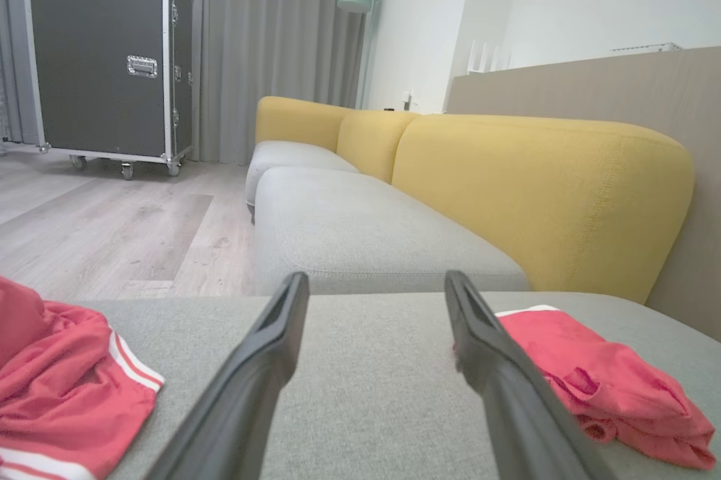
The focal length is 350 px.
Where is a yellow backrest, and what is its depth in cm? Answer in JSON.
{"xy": [568, 188], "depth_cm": 75.4}
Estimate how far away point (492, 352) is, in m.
0.080
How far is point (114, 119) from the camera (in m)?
2.034
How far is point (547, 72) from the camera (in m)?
1.226
